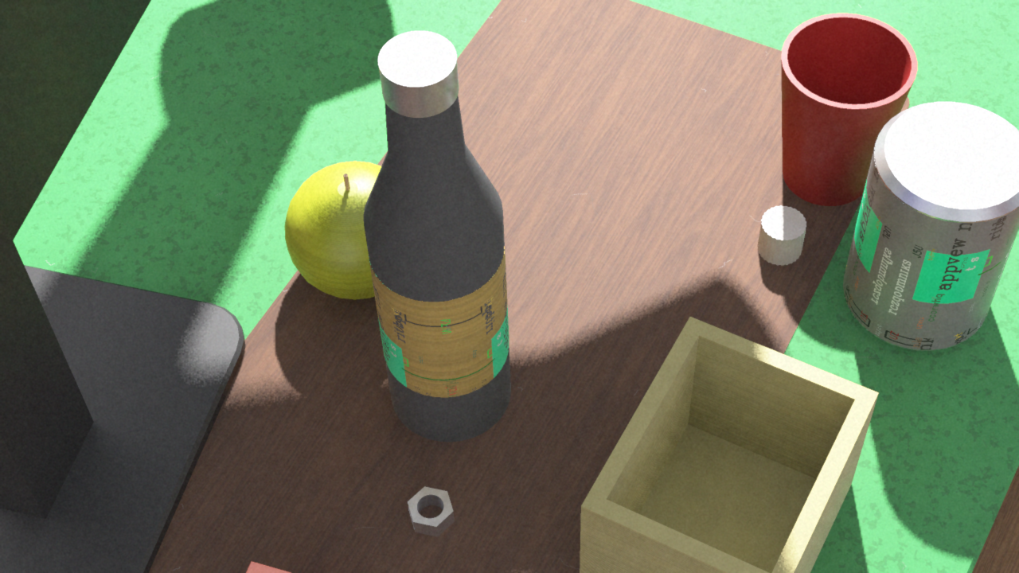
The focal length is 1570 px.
Operator: Would the nut at <426, 500> be more than 2000 millimetres from the camera in this shot?
Robot: no
Operator: How far into the scene is the can at <934, 225>, counting from the camera?
Robot: 712 millimetres
Operator: I want to know how far the cup at <841, 75> is from the camera.
Robot: 839 millimetres
